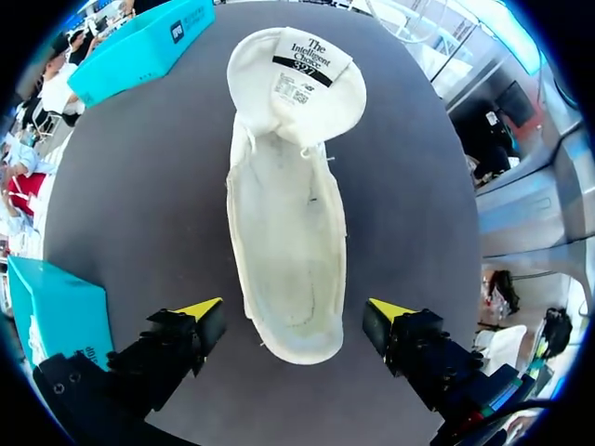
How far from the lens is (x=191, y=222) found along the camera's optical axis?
0.21m

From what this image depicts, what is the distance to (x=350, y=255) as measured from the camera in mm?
223

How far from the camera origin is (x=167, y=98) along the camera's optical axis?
0.24 meters

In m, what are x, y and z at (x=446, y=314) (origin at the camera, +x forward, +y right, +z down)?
(0.225, 0.244, 0.140)

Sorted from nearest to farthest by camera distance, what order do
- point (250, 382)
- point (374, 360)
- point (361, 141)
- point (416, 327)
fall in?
1. point (416, 327)
2. point (250, 382)
3. point (374, 360)
4. point (361, 141)

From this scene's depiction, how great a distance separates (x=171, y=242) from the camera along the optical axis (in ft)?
0.66

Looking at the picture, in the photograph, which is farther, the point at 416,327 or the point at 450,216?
the point at 450,216

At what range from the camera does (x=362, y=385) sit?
0.19m

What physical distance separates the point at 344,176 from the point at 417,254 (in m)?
0.15

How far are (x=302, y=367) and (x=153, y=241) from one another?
0.781 feet

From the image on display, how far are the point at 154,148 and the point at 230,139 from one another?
0.400 ft

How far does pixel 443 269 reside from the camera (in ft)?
0.78

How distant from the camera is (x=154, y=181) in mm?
210

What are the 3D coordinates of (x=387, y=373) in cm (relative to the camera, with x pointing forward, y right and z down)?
(20.0, 13.0, 20.8)

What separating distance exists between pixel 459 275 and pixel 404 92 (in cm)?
38.0

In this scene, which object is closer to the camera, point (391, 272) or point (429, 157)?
point (391, 272)

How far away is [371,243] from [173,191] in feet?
0.84

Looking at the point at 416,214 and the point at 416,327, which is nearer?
the point at 416,327

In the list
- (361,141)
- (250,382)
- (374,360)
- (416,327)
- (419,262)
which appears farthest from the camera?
(361,141)

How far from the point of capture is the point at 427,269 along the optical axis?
0.764 feet

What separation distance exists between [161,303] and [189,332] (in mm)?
179

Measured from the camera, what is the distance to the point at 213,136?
23.1 centimetres

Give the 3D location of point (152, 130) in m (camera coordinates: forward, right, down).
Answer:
(0.222, -0.226, -0.154)
